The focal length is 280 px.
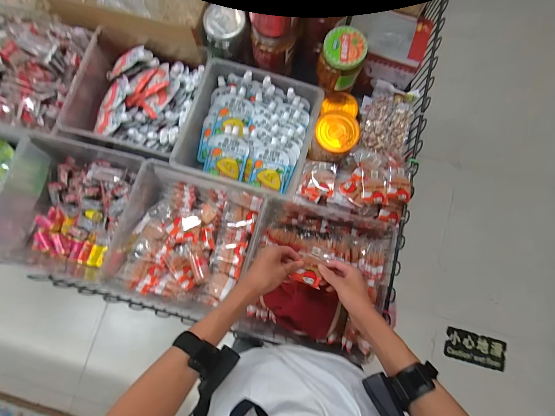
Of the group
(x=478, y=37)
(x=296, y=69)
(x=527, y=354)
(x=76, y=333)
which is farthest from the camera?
(x=478, y=37)

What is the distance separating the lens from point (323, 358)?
49.9 cm

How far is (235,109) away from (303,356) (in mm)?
603

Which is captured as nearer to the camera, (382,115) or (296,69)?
(382,115)

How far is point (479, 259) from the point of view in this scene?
1.395 m

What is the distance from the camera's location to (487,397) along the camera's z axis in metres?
1.230

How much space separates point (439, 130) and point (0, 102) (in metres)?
2.588

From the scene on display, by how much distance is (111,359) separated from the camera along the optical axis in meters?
1.394

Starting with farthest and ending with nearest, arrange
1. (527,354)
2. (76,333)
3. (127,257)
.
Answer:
(76,333), (527,354), (127,257)

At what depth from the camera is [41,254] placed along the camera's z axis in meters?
0.699

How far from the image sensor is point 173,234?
675 millimetres

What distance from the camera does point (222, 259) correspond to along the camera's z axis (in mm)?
651

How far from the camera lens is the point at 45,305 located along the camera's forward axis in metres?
1.445

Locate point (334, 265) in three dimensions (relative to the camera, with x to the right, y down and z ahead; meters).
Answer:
(0.110, 0.112, 0.537)

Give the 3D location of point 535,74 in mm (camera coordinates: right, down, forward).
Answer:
(1547, -802, 1653)

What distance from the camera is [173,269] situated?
2.044 feet

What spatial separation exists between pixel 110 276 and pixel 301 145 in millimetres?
555

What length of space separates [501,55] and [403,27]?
5.316 ft

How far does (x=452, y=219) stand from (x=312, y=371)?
131.7 centimetres

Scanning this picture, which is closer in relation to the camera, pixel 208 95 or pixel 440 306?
pixel 208 95

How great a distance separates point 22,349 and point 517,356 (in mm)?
2433

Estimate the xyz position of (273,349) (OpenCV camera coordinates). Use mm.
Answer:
(-8, 256, 498)
